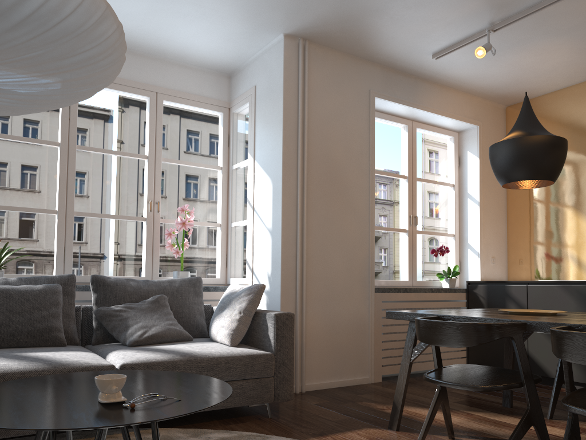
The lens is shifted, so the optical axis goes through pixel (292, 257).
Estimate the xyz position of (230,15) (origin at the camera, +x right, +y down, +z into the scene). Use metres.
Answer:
(-0.45, -1.77, 3.70)

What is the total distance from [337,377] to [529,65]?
3.20 metres

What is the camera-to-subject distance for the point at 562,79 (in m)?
4.77

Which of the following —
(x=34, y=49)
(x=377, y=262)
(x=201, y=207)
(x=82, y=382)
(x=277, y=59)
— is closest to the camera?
(x=34, y=49)

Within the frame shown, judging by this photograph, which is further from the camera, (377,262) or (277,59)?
(377,262)

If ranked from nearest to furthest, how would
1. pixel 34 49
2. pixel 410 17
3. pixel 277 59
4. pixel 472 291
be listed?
pixel 34 49 < pixel 410 17 < pixel 277 59 < pixel 472 291

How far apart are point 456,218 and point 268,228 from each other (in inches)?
91.6

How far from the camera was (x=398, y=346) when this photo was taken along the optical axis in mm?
4497

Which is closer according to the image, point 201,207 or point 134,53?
point 134,53

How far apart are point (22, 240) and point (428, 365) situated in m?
55.5

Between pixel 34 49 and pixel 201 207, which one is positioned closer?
pixel 34 49

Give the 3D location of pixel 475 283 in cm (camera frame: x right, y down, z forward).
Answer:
(179, 25, 494)

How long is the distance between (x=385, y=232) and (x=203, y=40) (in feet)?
184

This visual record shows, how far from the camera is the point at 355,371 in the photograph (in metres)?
4.23

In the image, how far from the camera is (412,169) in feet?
16.5

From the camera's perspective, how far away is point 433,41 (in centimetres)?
406

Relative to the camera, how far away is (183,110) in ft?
176

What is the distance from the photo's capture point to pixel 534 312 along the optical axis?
8.82ft

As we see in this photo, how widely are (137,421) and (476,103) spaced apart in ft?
16.4

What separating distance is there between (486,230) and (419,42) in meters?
2.11

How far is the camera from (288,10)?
363cm

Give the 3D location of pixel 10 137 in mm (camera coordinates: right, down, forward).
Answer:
(-2100, -898, 3763)

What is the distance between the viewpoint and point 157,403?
149cm
